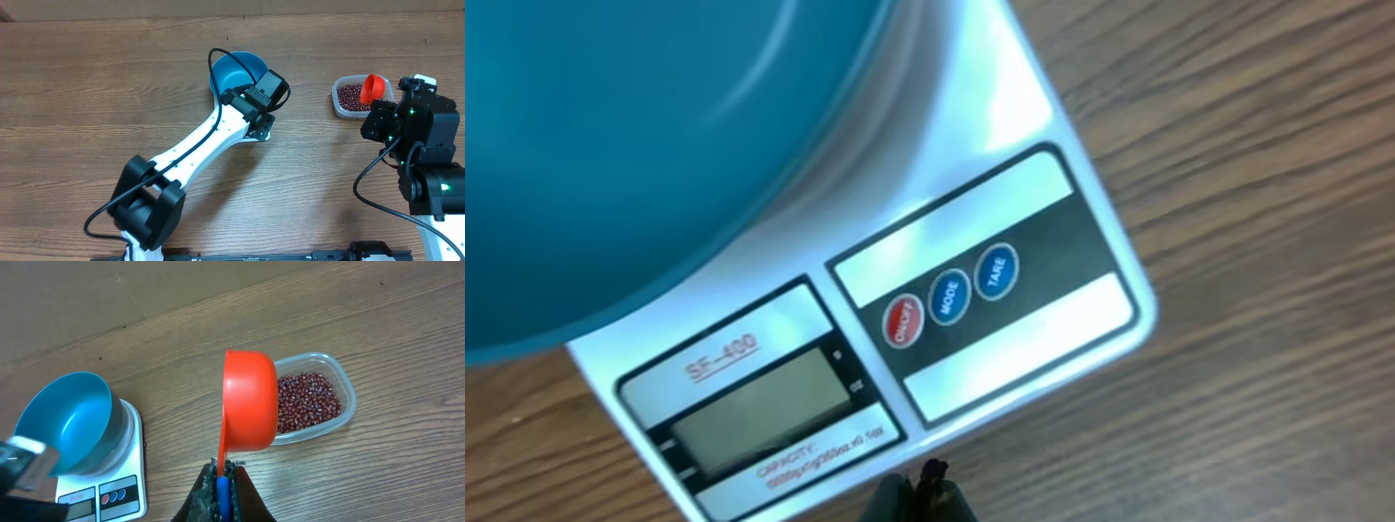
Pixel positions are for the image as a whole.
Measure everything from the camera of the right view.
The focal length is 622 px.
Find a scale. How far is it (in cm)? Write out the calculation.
Location: (985, 307)
Edge pixels: (588, 376), (1070, 126)
Apparent span = sqrt((1070 - 588)**2 + (376 - 126)**2) = 543 px
True span ~ 15.0 cm
Depth = focal length * true span / apparent span = 622 * 15.0 / 543 = 17.2 cm
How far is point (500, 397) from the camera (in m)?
0.205
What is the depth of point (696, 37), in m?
0.145
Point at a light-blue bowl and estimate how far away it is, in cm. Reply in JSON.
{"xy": [563, 117], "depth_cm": 14.9}
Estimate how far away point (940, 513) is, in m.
0.078
